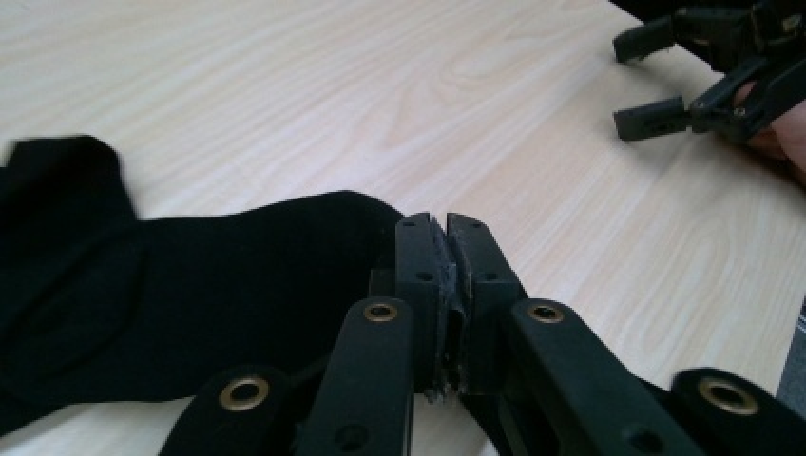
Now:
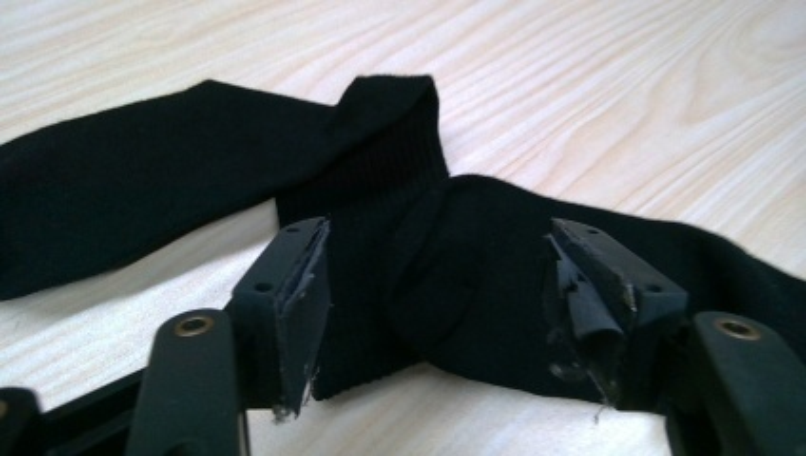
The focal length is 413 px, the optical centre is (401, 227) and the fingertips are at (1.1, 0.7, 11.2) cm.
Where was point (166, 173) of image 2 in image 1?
out of view
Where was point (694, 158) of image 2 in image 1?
[388, 177]
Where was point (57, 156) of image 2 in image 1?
out of view
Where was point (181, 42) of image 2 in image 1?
out of view
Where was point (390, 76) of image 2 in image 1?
[48, 139]
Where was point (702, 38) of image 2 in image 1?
[410, 75]
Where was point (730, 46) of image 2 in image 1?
[434, 80]
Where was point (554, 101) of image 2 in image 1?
[263, 140]
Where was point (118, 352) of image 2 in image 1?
out of view
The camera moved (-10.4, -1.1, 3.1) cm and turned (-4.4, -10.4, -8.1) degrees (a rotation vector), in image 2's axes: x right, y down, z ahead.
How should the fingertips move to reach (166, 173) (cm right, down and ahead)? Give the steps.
Same point in image 1: out of view, so can't triangulate
Depth by eye ≈ 16.4 cm
Right of the camera = (x - centre x) · depth / focal length = (166 - 401) · 16.4 / 413 = -9.3 cm
Down from the camera = (y - centre y) · depth / focal length = (173 - 227) · 16.4 / 413 = -2.1 cm
From the fingertips = (right, down, depth) - fingertips = (-9.3, -2.1, 16.4) - (1.1, 0.7, 11.2) = (-10.4, -2.8, 5.2) cm
Between the fingers? no
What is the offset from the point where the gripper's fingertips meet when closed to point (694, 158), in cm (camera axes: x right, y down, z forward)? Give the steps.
Same point in image 1: (388, 177)
Lens distortion: small
Without the rotation = (388, 177) rotated by (4.4, 10.4, 8.1) degrees = (473, 148)
Parallax in x = 473 - 694 = -221 px
Pixels from centre = 473 - 401 = 72 px
Depth = (focal length · move right - pixels from centre · move ahead) / parallax = (413 · (-10.4) - 72 · 3.1) / (-221) = (-4295.2 - 223.2) / (-221) = -4518.4 / (-221) = 20.4 cm
Right of the camera ≈ 14.7 cm
Down from the camera ≈ -3.4 cm
From the fingertips = (right, down, depth) - fingertips = (14.7, -3.4, 20.4) - (1.1, 0.7, 11.2) = (13.6, -4.1, 9.2) cm
Between the fingers? no
